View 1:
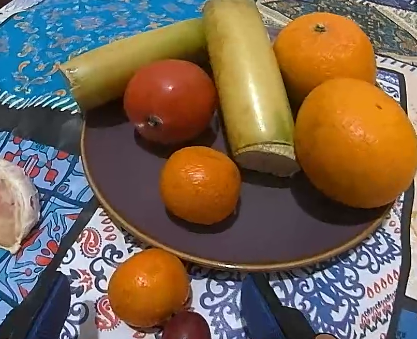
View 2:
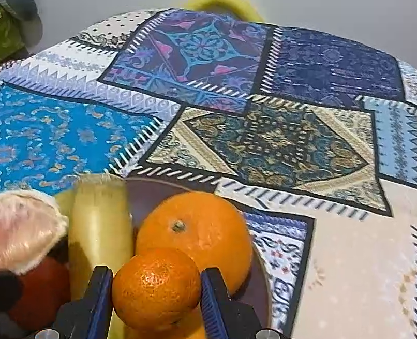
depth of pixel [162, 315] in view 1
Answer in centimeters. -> 11.3
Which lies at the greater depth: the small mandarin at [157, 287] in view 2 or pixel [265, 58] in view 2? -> pixel [265, 58] in view 2
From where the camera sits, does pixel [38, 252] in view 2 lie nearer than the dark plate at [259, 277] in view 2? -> yes
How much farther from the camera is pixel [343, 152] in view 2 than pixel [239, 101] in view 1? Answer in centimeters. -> 18.2
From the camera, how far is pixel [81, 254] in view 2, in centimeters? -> 16.0
